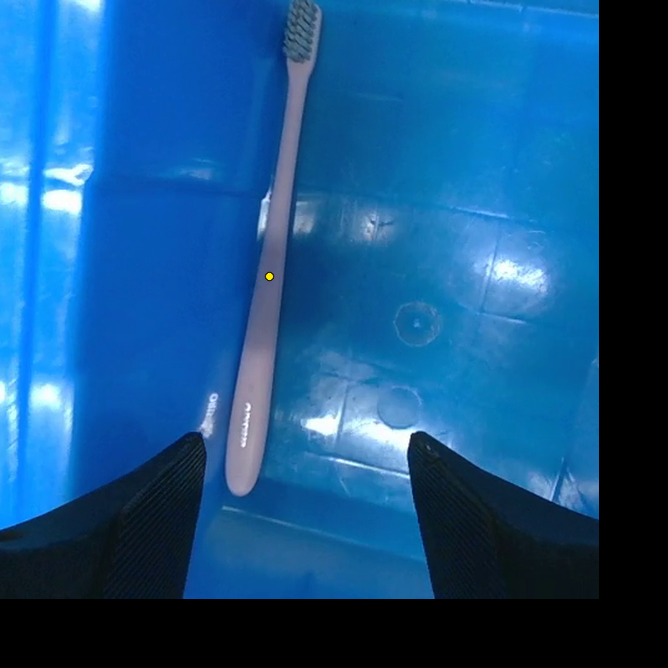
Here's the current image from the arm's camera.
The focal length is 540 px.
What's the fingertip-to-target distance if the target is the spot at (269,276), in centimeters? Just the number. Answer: 7.2
